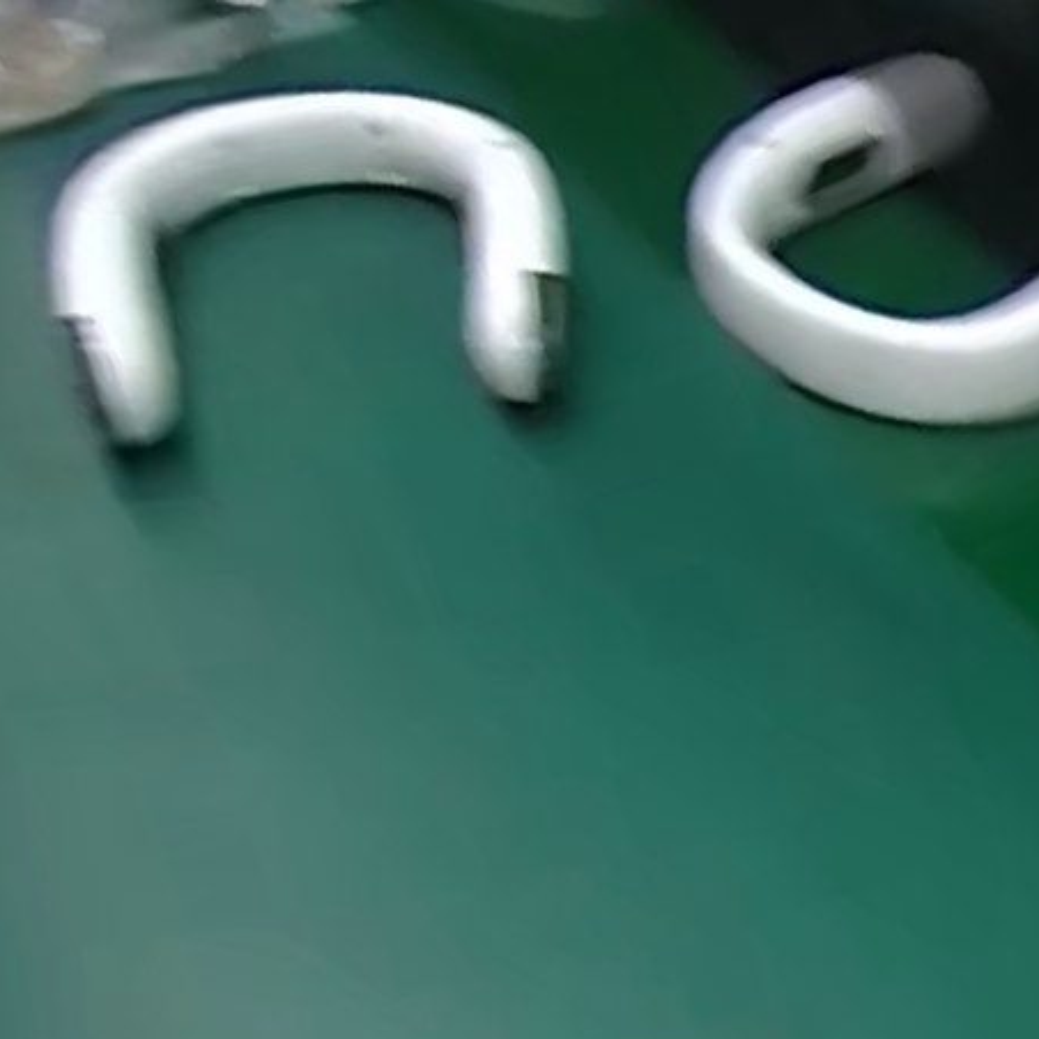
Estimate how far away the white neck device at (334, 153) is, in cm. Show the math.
Edges: (47, 288), (565, 232)
Physical size ≈ 21.0 cm
Apparent size = √((565 − 47)² + (288 − 232)²) = 521 px
Focal length ≈ 1710 px
Distance from the camera = focal length × physical size / apparent size = 1710 × 21.0 / 521 = 68.9 cm
